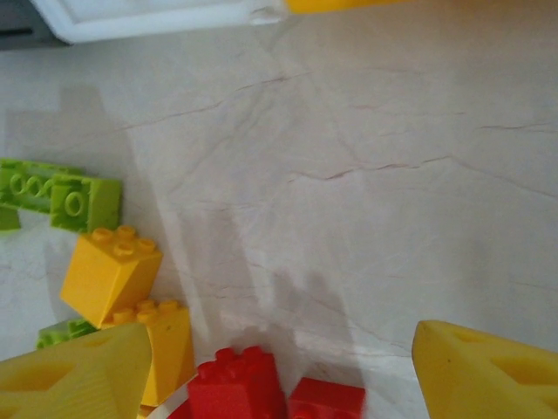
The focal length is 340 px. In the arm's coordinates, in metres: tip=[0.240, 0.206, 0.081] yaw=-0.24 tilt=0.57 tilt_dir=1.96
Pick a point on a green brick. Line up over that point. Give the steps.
Green brick: at (85, 202)
Spot straight below the gripper: (333, 285)
Gap right in the image ≈ -0.133 m
Gap up in the image ≈ 0.039 m
Image right, in the arm's axes = (cos(yaw), sin(yaw)) = (cos(-0.24), sin(-0.24)) = (0.971, -0.238)
Image up, in the arm's axes = (-sin(yaw), cos(yaw)) = (0.238, 0.971)
Move = gap right · image right + gap up · image up = -0.133 · (0.971, -0.238) + 0.039 · (0.238, 0.971) = (-0.120, 0.070) m
Goal = tip + move = (0.240, 0.206) + (-0.120, 0.070) = (0.120, 0.276) m
Distance to move = √((-0.120)² + 0.070²) = 0.139 m
Lined up before the move (within 0.02 m)? 0.139 ≥ 0.02, so no
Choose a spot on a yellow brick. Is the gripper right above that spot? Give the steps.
Yellow brick: at (115, 265)
Spot straight below the gripper: (333, 285)
Gap right in the image ≈ -0.101 m
Gap up in the image ≈ 0.008 m
Image right, in the arm's axes = (cos(yaw), sin(yaw)) = (cos(-0.24), sin(-0.24)) = (0.971, -0.238)
Image up, in the arm's axes = (-sin(yaw), cos(yaw)) = (0.238, 0.971)
Move = gap right · image right + gap up · image up = -0.101 · (0.971, -0.238) + 0.008 · (0.238, 0.971) = (-0.096, 0.032) m
Goal = tip + move = (0.240, 0.206) + (-0.096, 0.032) = (0.144, 0.238) m
Distance to move = √((-0.096)² + 0.032²) = 0.101 m
Lined up (within 0.02 m)? 0.101 ≥ 0.02, so no
